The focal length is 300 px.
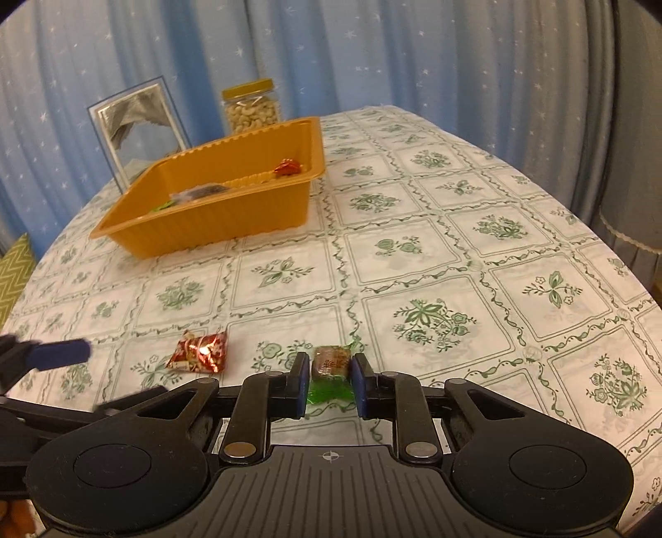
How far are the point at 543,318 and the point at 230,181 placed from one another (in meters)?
0.426

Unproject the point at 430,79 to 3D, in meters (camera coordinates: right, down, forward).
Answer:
(0.298, -0.614, 0.731)

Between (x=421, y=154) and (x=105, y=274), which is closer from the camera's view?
(x=105, y=274)

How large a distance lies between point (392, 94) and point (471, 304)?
0.739 meters

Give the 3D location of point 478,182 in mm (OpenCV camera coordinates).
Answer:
(175, -122, 319)

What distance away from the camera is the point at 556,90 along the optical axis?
0.708 m

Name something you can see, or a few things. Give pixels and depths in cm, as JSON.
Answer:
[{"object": "green-wrapped brown candy", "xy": [332, 364], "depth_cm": 12.8}, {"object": "orange divided tray", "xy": [215, 224], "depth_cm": 28.7}, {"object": "tablecloth", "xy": [454, 265], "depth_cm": 22.5}]

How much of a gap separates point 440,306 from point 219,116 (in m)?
0.771

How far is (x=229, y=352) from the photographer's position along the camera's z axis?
20.1 centimetres

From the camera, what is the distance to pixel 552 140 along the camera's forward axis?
842mm

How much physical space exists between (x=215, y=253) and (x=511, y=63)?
103.2 centimetres

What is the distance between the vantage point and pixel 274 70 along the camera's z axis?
646 millimetres

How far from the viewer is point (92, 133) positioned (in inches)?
25.26

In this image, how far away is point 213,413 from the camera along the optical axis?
0.079 m

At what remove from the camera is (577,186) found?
898 mm

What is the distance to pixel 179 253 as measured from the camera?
31.3 cm

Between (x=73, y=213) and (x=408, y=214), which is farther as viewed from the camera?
(x=73, y=213)

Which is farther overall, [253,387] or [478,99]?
[478,99]
